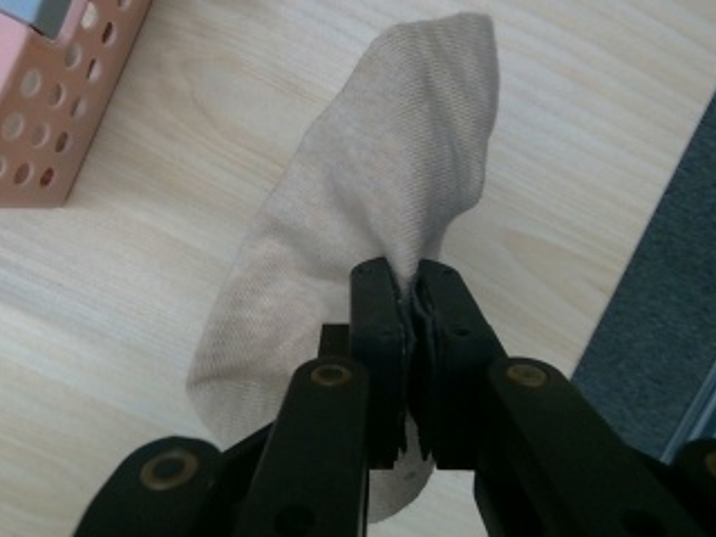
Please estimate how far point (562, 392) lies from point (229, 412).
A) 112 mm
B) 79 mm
A
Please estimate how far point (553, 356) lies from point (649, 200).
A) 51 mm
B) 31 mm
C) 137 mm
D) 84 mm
D
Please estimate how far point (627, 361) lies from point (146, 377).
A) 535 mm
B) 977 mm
B
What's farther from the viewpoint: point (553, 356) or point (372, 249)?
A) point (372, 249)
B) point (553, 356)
B
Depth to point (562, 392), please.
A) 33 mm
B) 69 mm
B
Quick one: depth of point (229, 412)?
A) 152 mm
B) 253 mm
A
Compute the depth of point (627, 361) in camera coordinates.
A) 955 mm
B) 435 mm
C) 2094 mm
A
